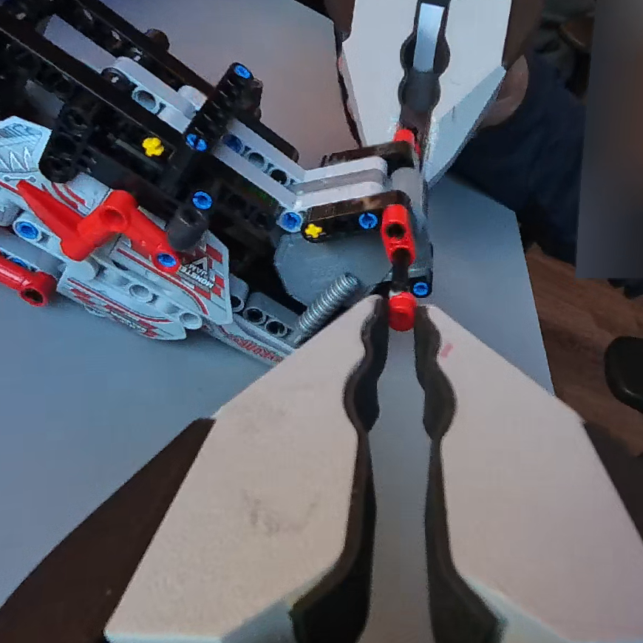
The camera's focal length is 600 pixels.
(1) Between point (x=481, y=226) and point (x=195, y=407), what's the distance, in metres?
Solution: 0.234 metres
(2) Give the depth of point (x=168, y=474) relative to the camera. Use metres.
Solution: 0.088 metres
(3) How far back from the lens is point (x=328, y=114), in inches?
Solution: 15.0 inches
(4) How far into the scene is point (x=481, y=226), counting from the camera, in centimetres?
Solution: 36.4 centimetres
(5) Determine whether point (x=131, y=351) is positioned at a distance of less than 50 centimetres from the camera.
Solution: Yes
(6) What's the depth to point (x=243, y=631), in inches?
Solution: 2.5 inches
